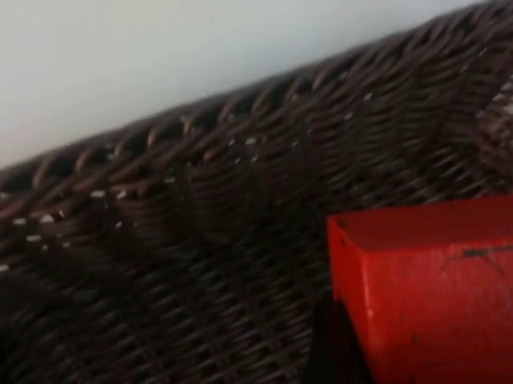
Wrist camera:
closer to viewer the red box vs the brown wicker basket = red box
